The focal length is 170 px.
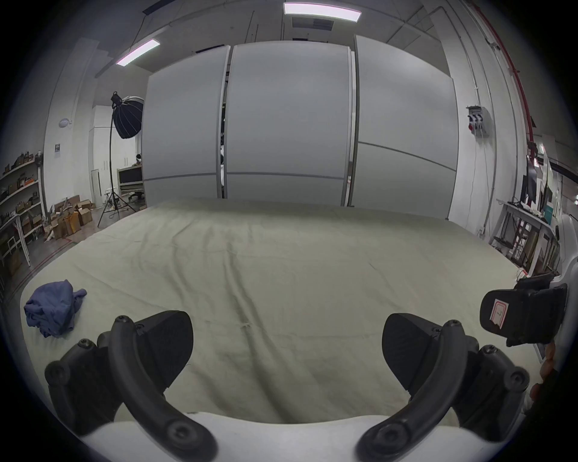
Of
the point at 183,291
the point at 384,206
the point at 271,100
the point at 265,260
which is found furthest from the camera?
the point at 384,206

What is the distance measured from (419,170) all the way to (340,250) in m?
1.36

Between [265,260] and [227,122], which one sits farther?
[227,122]

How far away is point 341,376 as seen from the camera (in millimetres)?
155

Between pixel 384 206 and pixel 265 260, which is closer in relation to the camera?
pixel 265 260

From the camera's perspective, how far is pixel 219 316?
23.1 centimetres

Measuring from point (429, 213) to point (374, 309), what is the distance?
5.300 feet

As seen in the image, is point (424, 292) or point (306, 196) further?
point (306, 196)

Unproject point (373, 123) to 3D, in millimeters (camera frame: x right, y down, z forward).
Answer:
(657, -848, 1052)

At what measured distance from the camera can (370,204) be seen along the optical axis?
4.262 ft

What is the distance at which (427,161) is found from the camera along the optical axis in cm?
111.0

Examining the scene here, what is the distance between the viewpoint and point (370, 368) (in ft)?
0.52

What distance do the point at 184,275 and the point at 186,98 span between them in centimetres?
158.7

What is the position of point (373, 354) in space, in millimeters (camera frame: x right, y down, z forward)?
(117, 171, 178)

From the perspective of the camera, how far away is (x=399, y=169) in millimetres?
1171

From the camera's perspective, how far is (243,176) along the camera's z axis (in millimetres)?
1289

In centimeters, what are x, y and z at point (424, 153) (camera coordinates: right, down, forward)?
(119.8, -69.4, 108.8)

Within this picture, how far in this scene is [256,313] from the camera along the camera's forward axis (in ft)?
0.80

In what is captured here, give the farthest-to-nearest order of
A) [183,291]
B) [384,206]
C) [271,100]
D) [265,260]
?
[384,206] > [271,100] > [265,260] > [183,291]

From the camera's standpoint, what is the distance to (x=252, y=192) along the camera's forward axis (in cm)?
133.5

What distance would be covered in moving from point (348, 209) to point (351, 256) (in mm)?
525

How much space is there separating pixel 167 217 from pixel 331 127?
1.22m

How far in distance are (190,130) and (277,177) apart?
2.891 feet
